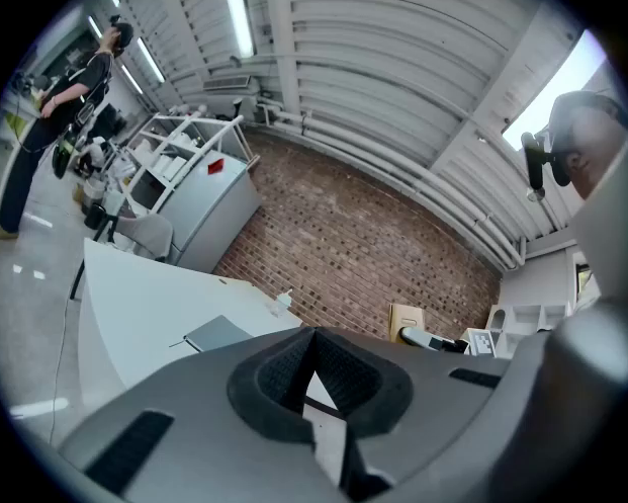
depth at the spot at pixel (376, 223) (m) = 1.64
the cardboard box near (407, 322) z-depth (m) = 0.28
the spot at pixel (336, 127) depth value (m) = 1.42
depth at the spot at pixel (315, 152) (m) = 1.90
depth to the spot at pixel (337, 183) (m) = 1.77
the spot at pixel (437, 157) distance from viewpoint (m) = 1.24
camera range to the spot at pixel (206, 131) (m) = 1.42
